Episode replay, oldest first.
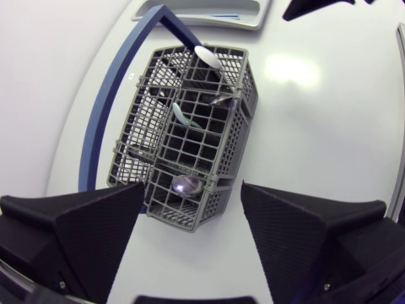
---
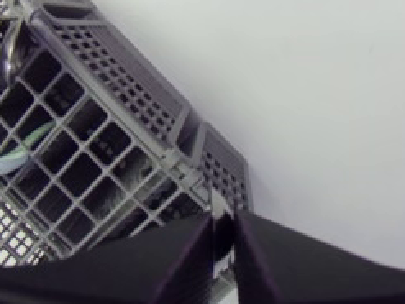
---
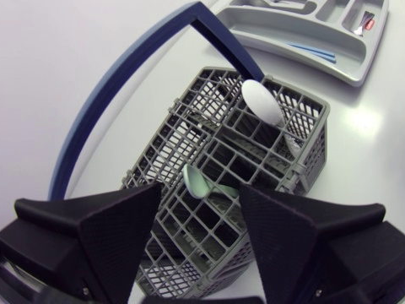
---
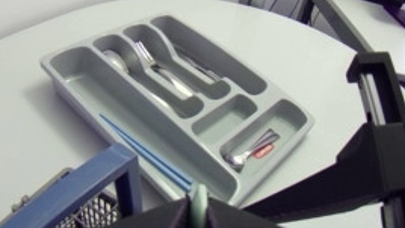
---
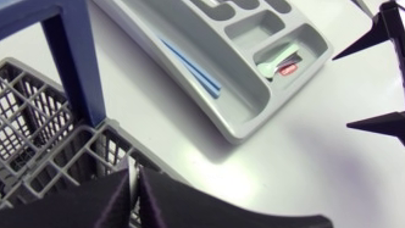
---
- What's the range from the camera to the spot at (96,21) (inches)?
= 13.7
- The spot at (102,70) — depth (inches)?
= 12.0
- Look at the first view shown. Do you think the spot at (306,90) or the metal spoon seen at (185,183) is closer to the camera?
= metal spoon seen at (185,183)
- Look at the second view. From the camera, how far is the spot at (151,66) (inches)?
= 10.2
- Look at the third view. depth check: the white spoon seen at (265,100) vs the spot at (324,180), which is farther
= spot at (324,180)
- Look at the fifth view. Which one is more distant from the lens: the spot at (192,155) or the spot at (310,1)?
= spot at (310,1)
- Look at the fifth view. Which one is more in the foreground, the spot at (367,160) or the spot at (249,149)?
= spot at (249,149)
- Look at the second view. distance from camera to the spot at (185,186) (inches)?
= 6.1
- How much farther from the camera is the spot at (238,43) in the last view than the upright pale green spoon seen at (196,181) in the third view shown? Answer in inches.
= 9.8
